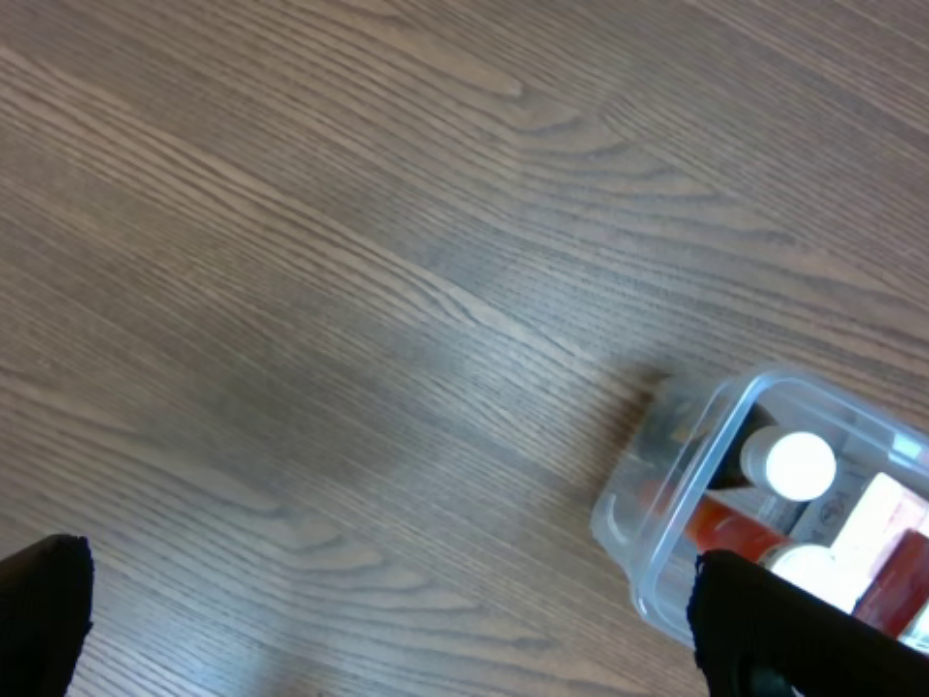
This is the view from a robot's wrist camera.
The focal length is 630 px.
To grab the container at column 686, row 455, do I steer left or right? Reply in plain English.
Compared with the jaws, the container at column 686, row 455 is off to the right.
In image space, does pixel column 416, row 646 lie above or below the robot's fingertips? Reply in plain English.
Pixel column 416, row 646 appears below the robot's fingertips in the picture.
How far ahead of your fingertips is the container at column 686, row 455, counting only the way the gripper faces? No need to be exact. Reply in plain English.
Ignoring sideways offset, the container at column 686, row 455 is ahead of the fingertips along the tool axis by 0.17 m.
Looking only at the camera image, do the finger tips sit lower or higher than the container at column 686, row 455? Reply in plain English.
In the camera image, the finger tips appear lower than the container at column 686, row 455.
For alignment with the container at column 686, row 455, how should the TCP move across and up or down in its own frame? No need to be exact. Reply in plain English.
To center the container at column 686, row 455 on the tool axis, the gripper moves 0.14 m to the right and 0.10 m down.
